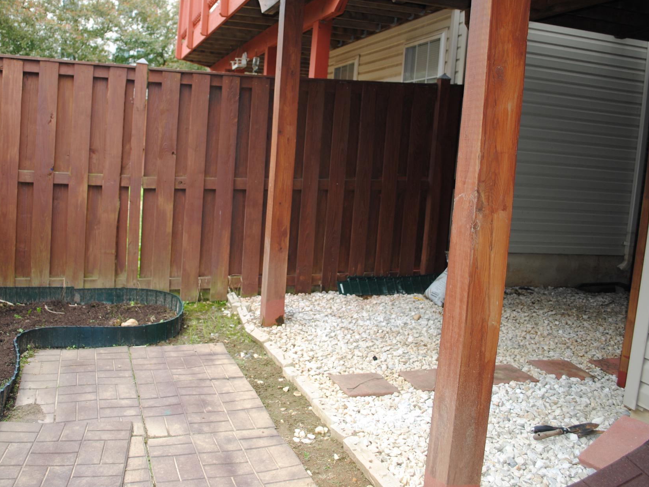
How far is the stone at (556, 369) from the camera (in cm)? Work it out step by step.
Edges: (527, 361), (593, 377)
Actual span ~ 42.3 cm
Span in the image = sqrt((593 - 527)**2 + (377 - 361)**2) = 68 px
Focal length ~ 610 px
Depth = focal length * actual span / span in the image = 610 * 42.3 / 68 = 379.5 cm
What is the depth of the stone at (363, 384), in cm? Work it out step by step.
Edges: (330, 376), (397, 390)
Actual span ~ 37.9 cm
Span in the image = sqrt((397 - 330)**2 + (390 - 376)**2) = 68 px
Depth = focal length * actual span / span in the image = 610 * 37.9 / 68 = 340.0 cm
